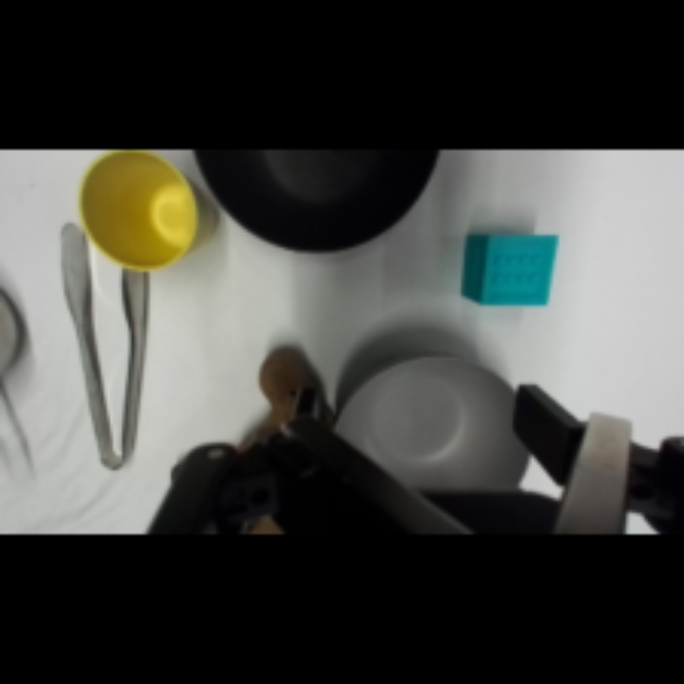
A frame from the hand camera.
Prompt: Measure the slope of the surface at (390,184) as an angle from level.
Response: 61 deg

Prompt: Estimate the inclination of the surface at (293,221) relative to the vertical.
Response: 29 deg

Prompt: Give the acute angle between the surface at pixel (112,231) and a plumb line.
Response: 5 deg

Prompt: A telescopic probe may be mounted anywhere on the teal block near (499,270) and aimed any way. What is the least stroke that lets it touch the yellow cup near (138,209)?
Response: 206 mm

